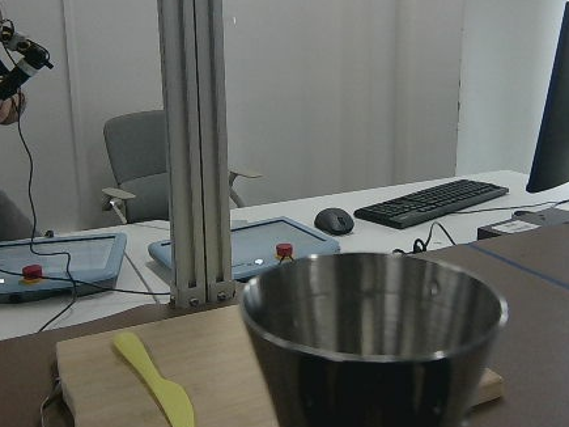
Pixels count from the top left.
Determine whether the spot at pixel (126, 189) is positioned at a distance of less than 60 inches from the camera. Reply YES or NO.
NO
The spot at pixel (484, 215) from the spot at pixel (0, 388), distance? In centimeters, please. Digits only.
108.8
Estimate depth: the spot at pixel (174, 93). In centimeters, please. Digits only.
61.8
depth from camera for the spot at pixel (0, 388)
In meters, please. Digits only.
0.544
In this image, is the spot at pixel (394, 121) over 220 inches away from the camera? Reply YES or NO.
NO
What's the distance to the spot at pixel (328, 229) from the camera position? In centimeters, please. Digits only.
127.0
